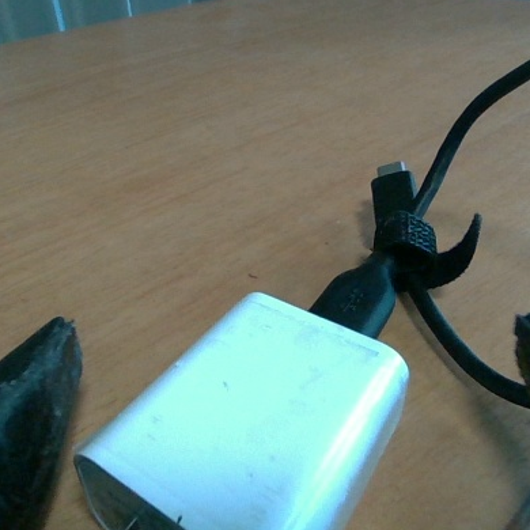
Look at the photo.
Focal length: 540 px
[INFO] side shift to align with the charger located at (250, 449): left by 0.6 cm
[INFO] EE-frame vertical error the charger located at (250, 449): down by 1.3 cm
